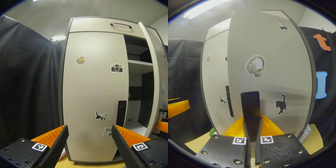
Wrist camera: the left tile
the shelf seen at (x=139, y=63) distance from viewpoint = 0.33 m
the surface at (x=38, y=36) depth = 0.70 m
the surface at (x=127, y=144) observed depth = 0.07 m
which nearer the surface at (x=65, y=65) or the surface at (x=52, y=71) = the surface at (x=65, y=65)
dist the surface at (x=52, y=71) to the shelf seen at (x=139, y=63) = 1.01 m
